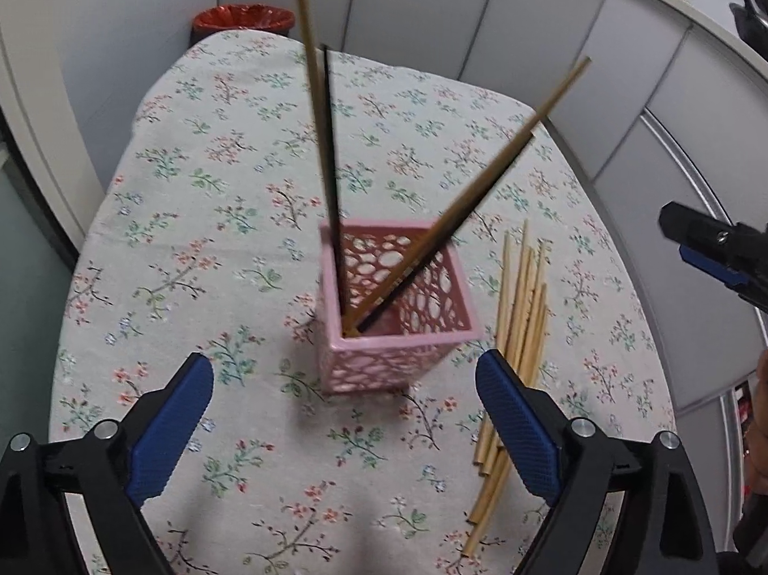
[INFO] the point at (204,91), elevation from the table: 0.7 in.
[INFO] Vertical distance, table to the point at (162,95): 1.3 in.
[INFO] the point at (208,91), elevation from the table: 0.7 in.
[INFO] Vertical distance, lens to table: 9.6 in.
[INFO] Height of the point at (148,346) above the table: 0.0 in.
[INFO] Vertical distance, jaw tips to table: 4.6 in.
